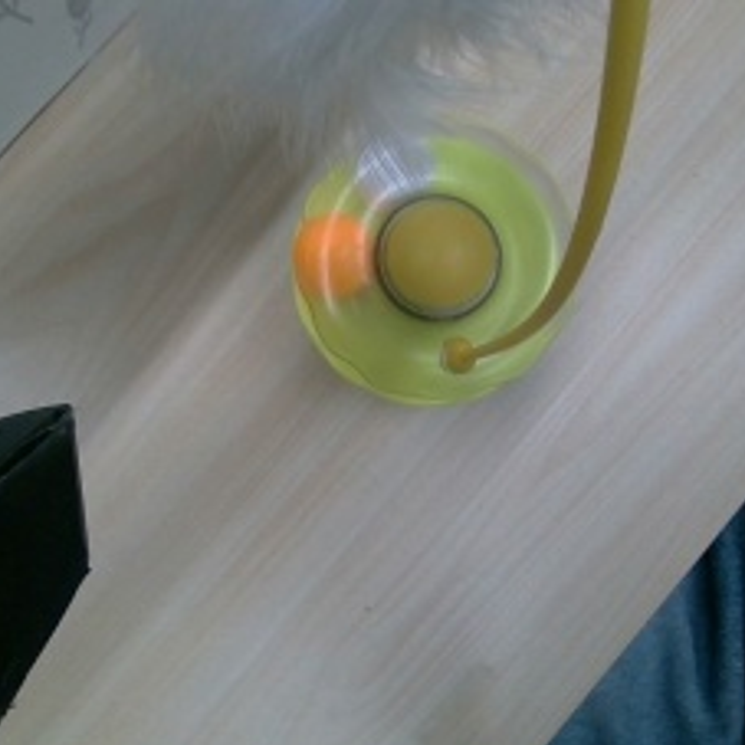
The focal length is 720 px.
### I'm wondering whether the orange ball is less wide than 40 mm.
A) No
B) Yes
B) Yes

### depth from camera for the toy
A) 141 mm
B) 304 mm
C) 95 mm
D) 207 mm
D) 207 mm

